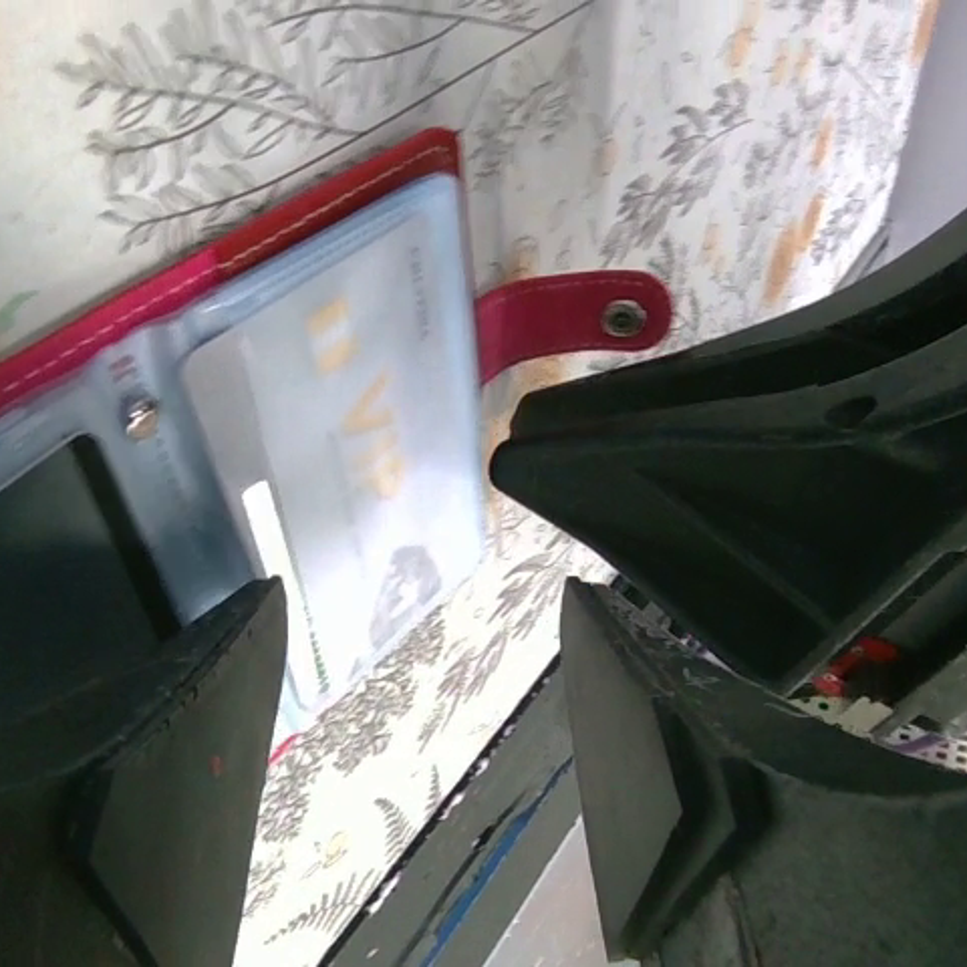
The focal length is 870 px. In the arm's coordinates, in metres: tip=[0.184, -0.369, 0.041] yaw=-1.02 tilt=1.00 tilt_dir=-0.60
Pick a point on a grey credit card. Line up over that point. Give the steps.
Grey credit card: at (335, 383)
Spot straight below the gripper: (330, 560)
Gap right in the image ≈ 0.004 m
Gap up in the image ≈ 0.034 m
Image right, in the arm's axes = (cos(yaw), sin(yaw)) = (cos(-1.02), sin(-1.02)) = (0.523, -0.852)
Image up, in the arm's axes = (-sin(yaw), cos(yaw)) = (0.852, 0.523)
Move = gap right × image right + gap up × image up = 0.004 × (0.523, -0.852) + 0.034 × (0.852, 0.523) = (0.031, 0.014) m
New position = tip + move = (0.184, -0.369) + (0.031, 0.014) = (0.215, -0.355) m
Distance to move = √(0.031² + 0.014²) = 0.034 m
Lined up before the move (within 0.02 m)? 0.034 ≥ 0.02, so no
